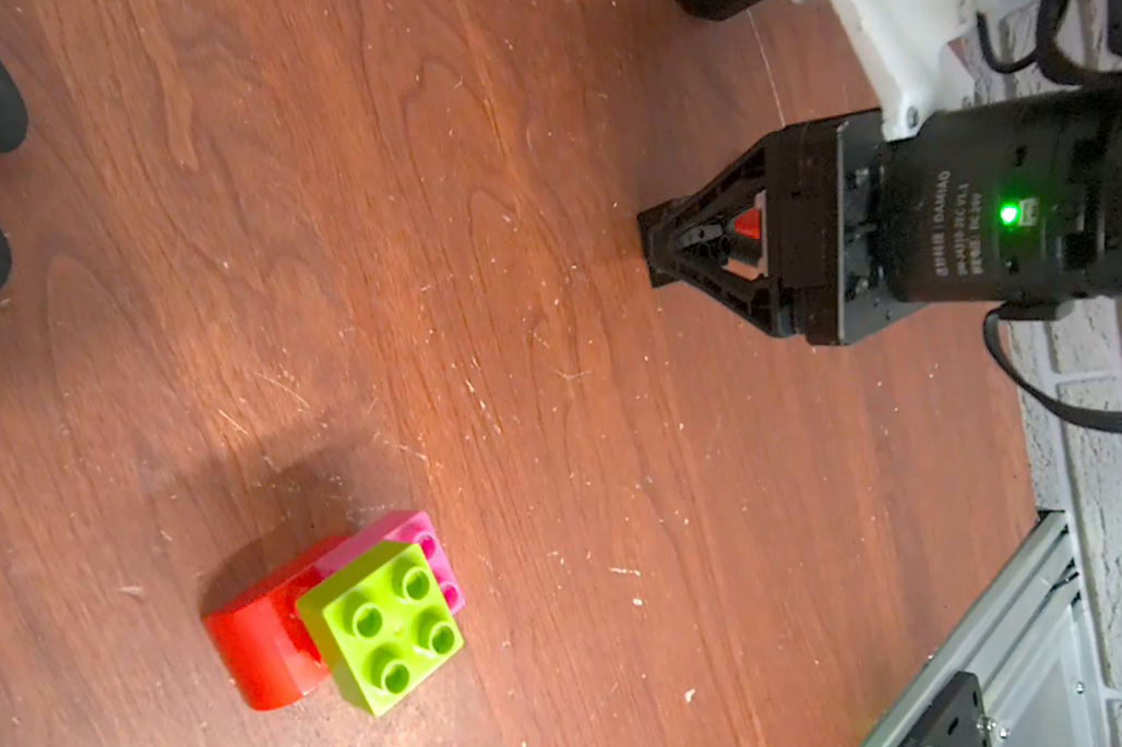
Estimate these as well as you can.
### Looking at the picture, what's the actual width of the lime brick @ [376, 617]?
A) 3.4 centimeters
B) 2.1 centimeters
A

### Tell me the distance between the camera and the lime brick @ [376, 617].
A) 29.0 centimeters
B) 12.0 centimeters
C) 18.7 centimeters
C

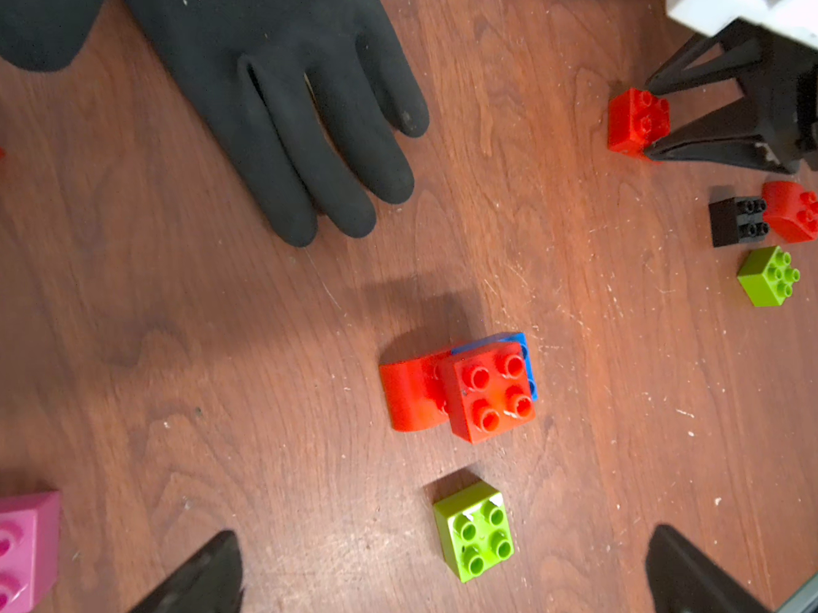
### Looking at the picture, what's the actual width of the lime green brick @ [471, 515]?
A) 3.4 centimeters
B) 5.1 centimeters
A

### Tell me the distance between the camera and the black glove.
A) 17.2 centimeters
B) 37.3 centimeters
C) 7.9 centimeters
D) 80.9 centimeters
A

